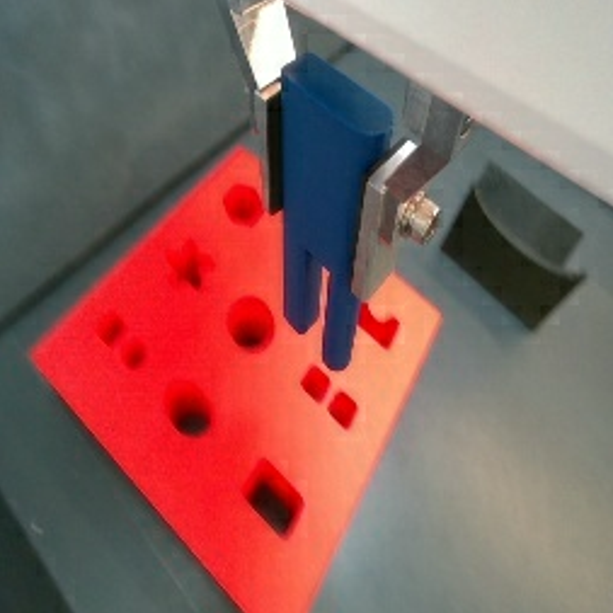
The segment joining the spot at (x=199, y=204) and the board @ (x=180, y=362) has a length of 11.7 centimetres.
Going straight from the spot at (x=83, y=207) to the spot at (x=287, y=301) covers 27.0 centimetres.
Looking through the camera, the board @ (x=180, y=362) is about 27.9 centimetres away.
